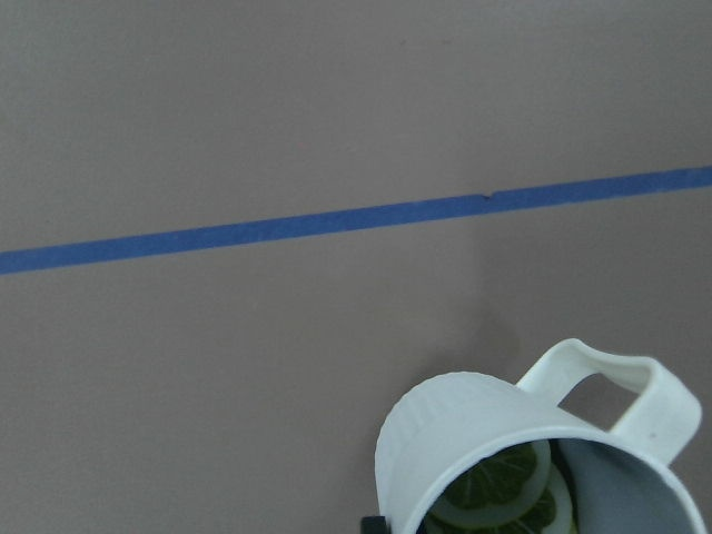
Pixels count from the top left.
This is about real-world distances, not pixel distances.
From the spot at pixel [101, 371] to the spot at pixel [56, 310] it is 3.5 centimeters.
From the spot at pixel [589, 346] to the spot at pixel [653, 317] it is 3.4 centimeters.
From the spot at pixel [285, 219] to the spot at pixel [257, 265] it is 2.5 centimeters.
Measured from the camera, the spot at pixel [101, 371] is 23.6 centimeters away.
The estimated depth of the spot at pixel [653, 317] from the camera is 24.5 centimeters.
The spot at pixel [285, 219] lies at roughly 24.4 centimeters from the camera.
